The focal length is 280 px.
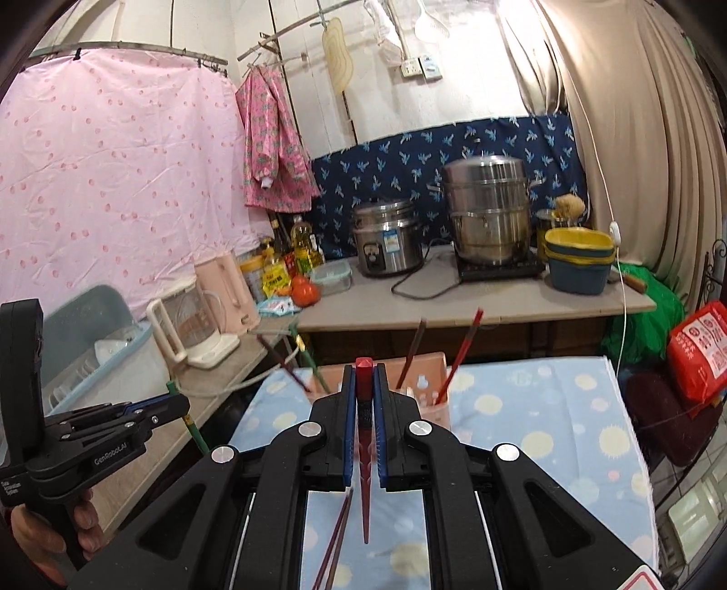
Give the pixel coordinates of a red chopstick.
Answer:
(364, 459)

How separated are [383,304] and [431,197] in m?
0.578

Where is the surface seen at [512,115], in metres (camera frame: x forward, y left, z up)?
(0.912, -0.652, 0.843)

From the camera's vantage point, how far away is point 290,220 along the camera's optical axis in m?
1.349

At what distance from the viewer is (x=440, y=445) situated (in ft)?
0.218

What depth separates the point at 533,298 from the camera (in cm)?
66.2

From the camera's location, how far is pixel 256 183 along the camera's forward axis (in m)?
1.041

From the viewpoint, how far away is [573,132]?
728 mm

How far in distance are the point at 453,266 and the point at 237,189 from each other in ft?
3.145

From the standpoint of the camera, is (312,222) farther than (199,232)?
Yes

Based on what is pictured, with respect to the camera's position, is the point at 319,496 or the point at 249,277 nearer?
the point at 319,496

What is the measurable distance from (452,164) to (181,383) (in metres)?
0.962

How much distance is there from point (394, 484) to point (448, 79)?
140.2 cm

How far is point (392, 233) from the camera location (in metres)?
0.935

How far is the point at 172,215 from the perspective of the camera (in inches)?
30.45

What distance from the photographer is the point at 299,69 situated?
1037 mm

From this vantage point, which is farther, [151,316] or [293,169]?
[293,169]

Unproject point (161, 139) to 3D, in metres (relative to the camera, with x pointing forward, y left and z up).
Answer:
(0.676, 0.727, 0.594)
